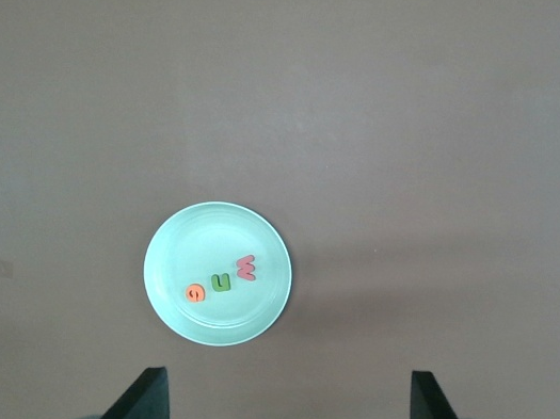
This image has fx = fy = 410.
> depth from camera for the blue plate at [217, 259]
~57.4 cm.
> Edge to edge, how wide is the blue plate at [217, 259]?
~19.7 cm.
